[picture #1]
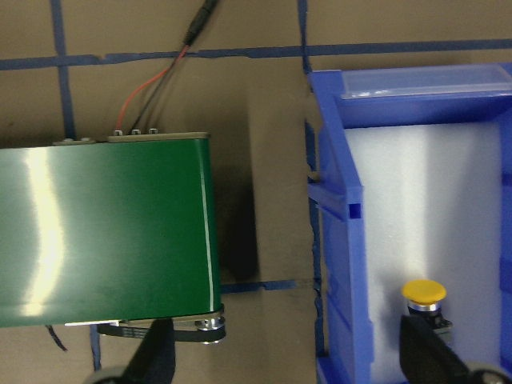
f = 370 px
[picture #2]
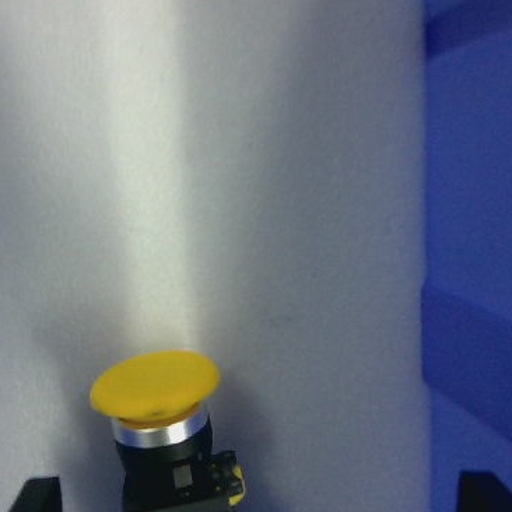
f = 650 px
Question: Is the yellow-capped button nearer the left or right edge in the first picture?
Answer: right

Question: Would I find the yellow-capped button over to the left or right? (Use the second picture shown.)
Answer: left

